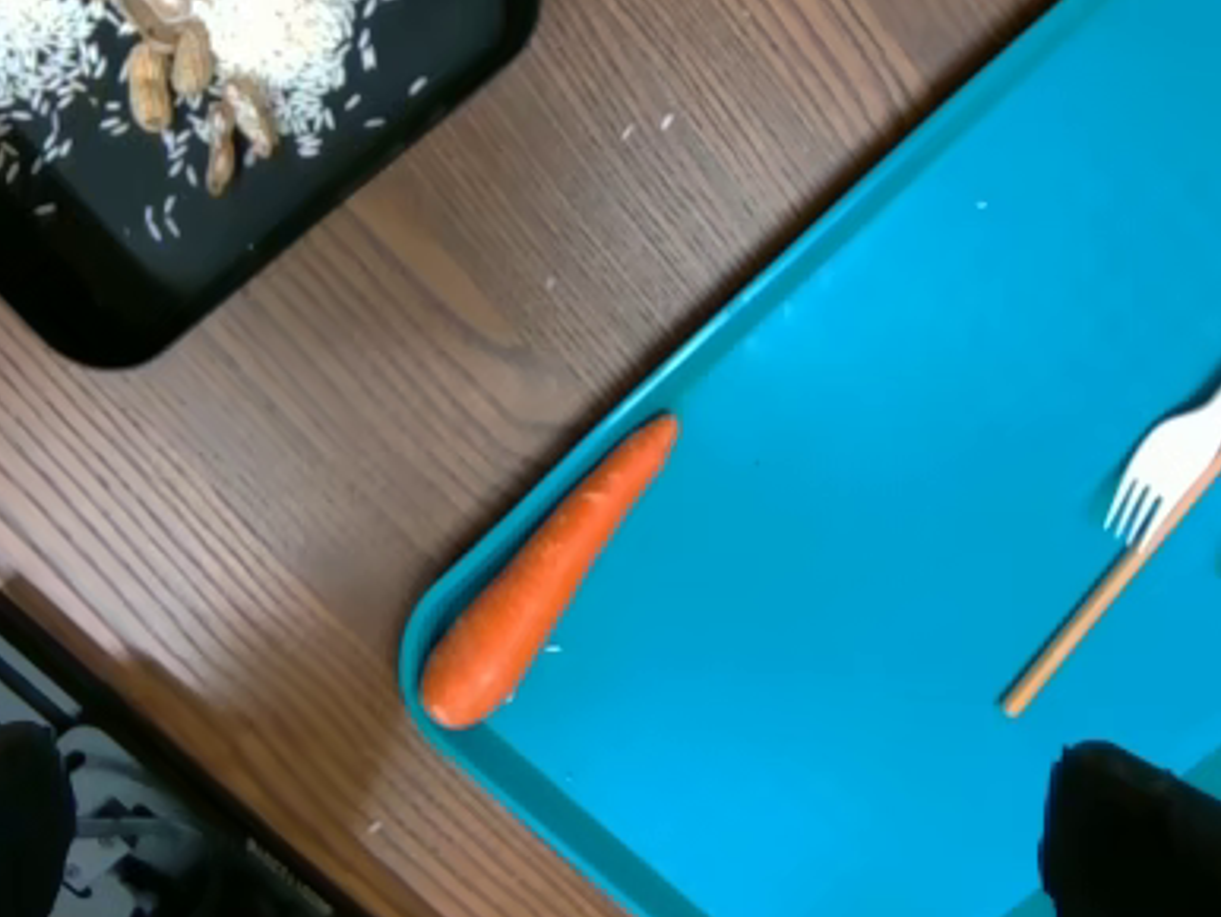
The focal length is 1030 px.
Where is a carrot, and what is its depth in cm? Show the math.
Pixel: (482, 656)
Endpoints: (436, 721), (652, 420)
Apparent span = √((652 - 436)² + (721 - 420)²) = 370 px
Real span ≈ 13.1 cm
Distance = focal length · real span / apparent span = 1030 · 13.1 / 370 = 36.5 cm
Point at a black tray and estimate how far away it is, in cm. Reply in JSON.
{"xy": [102, 283], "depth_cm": 34.2}
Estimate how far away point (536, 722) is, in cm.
39.6
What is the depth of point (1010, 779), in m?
0.419
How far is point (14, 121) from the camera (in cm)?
32.5
